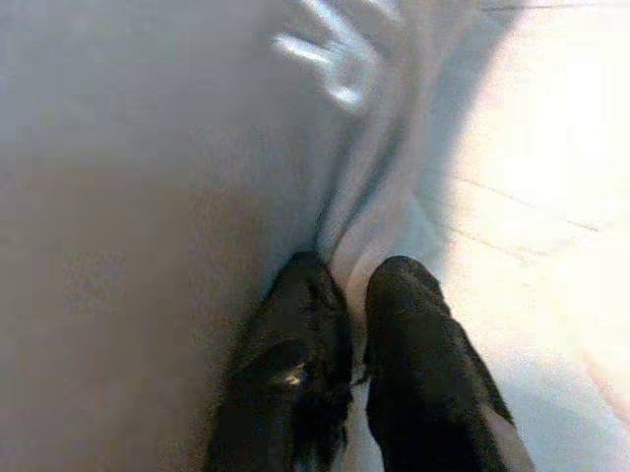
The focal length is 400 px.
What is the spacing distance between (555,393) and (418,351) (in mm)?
93

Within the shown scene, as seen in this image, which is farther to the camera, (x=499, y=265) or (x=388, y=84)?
(x=499, y=265)

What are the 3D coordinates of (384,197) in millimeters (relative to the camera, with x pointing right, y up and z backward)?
(16, 8, -90)

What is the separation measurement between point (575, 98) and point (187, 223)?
183 mm

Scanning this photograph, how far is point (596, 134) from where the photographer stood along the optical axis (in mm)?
166

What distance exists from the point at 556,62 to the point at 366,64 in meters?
0.15

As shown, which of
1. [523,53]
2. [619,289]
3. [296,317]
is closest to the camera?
[296,317]

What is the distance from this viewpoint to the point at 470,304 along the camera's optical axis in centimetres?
14.6

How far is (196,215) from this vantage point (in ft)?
0.25

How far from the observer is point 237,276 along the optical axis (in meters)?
0.08

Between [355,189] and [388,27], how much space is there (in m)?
0.04

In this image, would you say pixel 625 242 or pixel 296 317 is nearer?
pixel 296 317

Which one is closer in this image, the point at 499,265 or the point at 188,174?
the point at 188,174

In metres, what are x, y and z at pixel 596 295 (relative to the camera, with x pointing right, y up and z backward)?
(0.098, -0.022, -0.138)

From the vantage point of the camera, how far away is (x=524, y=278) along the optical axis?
0.15 m

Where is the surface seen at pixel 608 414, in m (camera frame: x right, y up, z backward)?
(0.091, -0.056, -0.123)

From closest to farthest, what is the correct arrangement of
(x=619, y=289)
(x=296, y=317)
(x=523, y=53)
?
1. (x=296, y=317)
2. (x=619, y=289)
3. (x=523, y=53)

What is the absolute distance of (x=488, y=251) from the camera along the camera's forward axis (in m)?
0.15

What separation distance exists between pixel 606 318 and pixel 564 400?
32mm

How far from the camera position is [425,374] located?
61 millimetres

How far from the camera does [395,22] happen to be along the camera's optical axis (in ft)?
0.29

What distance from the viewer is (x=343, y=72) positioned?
0.09m

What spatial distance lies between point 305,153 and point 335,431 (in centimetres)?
5.6
